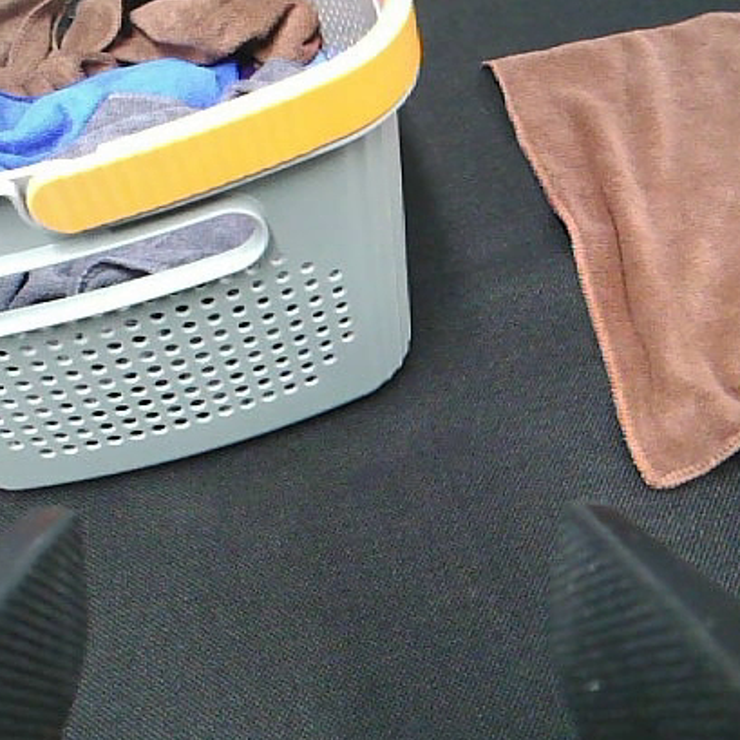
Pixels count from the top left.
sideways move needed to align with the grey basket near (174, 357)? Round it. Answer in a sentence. In the left-right direction, the grey basket near (174, 357) is displaced from the claw by 5 centimeters to the left.
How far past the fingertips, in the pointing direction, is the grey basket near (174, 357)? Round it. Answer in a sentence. The remaining forward travel before the fingers are even with the grey basket near (174, 357) is 24 centimeters.
